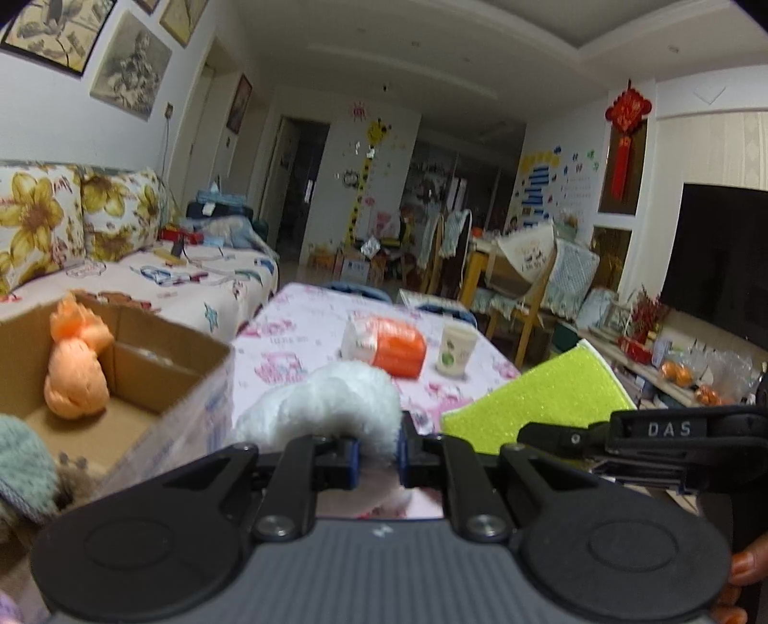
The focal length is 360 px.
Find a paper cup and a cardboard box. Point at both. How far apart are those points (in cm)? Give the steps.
Paper cup: pixel (460, 336), depth ≈ 57.3 cm
Cardboard box: pixel (353, 267), depth ≈ 390.3 cm
Offset in the image plane ≈ 88.1 cm
Depth offset = 390.3 − 57.3 = 333.0 cm
Straight-line distance = √(offset in the image plane² + depth offset²) = √(88.1² + 333.0²) = 344.5 cm
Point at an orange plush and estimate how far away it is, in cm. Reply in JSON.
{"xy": [76, 390], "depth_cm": 21.1}
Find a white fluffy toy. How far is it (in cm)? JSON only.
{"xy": [340, 395], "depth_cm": 11.2}
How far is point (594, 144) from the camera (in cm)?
193.5
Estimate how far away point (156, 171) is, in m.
1.584
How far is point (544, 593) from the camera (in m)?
0.042
